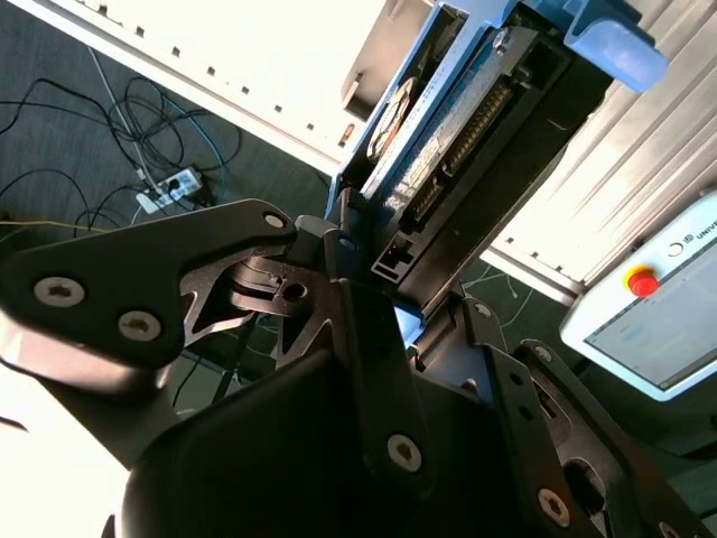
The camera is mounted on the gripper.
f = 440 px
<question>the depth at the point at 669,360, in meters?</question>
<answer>0.600 meters.</answer>
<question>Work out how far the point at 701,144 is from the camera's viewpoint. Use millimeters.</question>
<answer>475 millimeters.</answer>
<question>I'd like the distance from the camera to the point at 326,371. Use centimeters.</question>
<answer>8.2 centimeters.</answer>
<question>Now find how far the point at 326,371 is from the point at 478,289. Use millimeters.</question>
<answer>1594 millimeters.</answer>
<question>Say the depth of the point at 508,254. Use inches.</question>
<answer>22.2 inches.</answer>
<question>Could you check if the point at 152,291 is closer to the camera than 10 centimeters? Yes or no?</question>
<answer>Yes.</answer>
